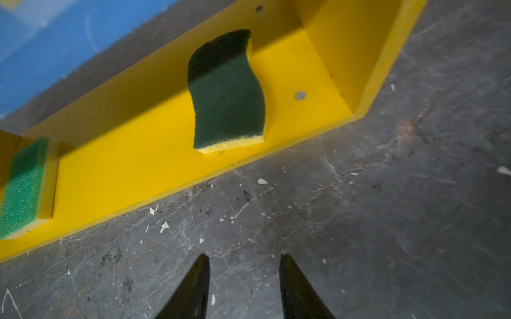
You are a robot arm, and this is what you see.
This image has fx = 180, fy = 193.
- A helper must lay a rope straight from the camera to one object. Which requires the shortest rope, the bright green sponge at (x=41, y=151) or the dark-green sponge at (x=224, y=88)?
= the dark-green sponge
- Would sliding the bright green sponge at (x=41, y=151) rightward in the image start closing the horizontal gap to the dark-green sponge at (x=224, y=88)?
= yes
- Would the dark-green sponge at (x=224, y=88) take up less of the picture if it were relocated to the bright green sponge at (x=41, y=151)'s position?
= yes
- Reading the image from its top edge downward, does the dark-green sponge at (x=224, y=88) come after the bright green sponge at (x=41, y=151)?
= no
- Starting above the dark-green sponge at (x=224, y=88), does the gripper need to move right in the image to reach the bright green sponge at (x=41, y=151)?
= no
